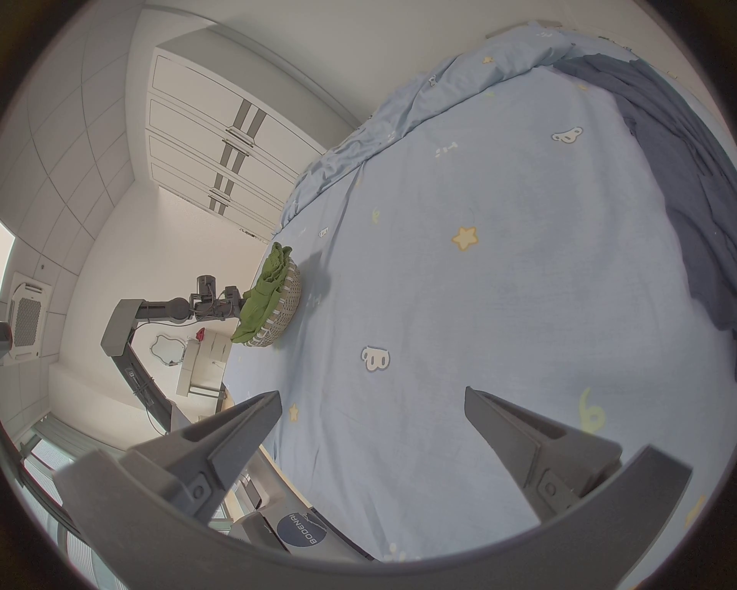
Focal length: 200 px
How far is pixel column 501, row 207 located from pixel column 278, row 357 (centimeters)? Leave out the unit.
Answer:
55.2
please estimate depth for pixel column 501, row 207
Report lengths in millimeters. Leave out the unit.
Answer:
210
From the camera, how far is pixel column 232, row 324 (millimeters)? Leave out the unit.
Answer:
2950
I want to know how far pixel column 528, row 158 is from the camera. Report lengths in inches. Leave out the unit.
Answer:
7.8
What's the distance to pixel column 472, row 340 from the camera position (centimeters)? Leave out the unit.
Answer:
18.6
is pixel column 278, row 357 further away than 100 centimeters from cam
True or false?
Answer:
false
